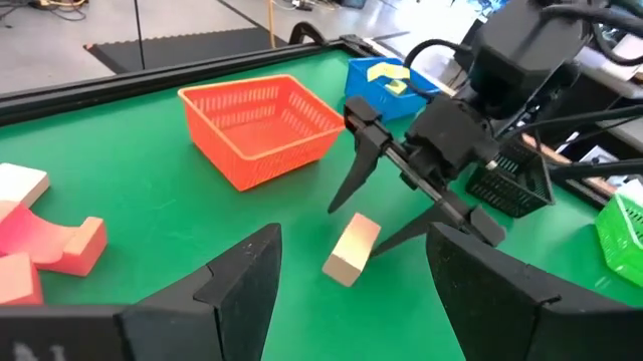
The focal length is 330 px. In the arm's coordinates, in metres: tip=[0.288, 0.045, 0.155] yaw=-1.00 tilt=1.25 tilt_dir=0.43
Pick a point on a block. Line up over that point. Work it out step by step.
Block: pixel (352, 249)
Where the gripper would land: below the picture
Gap right in the picture ≈ 0.068 m
Gap up in the picture ≈ 0.115 m
Picture right, in the arm's axes = (cos(yaw), sin(yaw)) = (cos(-1.00), sin(-1.00)) = (0.540, -0.841)
Picture up, in the arm's axes = (-sin(yaw), cos(yaw)) = (0.841, 0.540)
Move = gap right · picture right + gap up · picture up = 0.068 · (0.540, -0.841) + 0.115 · (0.841, 0.540) = (0.133, 0.005) m
New position = tip + move = (0.288, 0.045) + (0.133, 0.005) = (0.421, 0.050) m
Distance to move = √(0.133² + 0.005²) = 0.133 m
Lined up before moving (within 0.02 m)? 0.133 ≥ 0.02, so no
